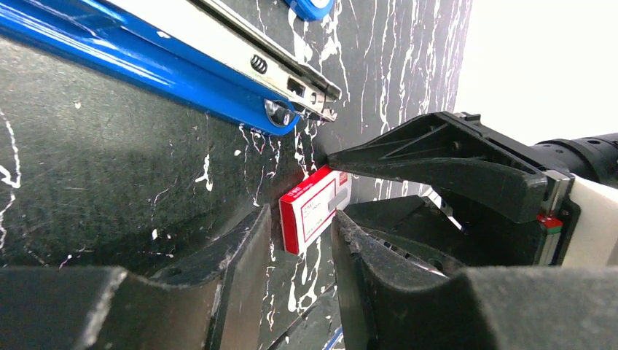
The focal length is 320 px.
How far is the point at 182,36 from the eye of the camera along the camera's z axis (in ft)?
0.27

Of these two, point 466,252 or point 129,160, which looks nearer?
point 129,160

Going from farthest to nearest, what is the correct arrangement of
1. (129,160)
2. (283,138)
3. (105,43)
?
(283,138) → (129,160) → (105,43)

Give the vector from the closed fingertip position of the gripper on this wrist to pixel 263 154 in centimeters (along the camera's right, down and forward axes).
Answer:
(-1.8, -3.0, 1.4)

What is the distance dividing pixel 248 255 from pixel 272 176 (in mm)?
77

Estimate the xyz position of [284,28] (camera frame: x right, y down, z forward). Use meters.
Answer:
(-0.009, -0.075, 0.156)

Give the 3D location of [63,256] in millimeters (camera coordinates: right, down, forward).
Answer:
(-73, 24, 95)

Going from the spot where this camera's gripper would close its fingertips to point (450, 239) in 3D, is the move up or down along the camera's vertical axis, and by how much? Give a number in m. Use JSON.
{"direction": "down", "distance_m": 0.021}

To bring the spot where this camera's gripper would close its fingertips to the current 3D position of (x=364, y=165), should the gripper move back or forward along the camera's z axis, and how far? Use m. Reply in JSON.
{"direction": "forward", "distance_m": 0.047}

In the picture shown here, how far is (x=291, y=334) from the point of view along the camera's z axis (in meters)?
0.24

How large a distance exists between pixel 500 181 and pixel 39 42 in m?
0.17

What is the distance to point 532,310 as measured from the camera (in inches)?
1.21

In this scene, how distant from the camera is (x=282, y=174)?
7.13 inches

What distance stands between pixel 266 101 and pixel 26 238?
0.10 m

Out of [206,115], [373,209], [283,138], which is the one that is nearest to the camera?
[206,115]

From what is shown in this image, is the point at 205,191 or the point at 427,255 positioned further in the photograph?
the point at 427,255

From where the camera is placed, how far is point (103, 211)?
102 millimetres

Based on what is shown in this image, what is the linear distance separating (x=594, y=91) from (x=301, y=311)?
2.062 ft

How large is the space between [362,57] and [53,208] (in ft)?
0.69

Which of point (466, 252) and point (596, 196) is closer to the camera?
point (596, 196)

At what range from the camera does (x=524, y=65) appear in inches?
22.59

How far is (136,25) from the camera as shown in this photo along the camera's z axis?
0.247ft

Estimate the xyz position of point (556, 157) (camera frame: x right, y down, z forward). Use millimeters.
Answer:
(141, -11, 173)

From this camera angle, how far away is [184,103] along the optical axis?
0.12m

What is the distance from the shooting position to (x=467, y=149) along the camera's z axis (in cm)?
17.7

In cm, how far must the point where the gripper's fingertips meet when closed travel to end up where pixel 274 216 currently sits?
3.6

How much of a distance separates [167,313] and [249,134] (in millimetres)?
112
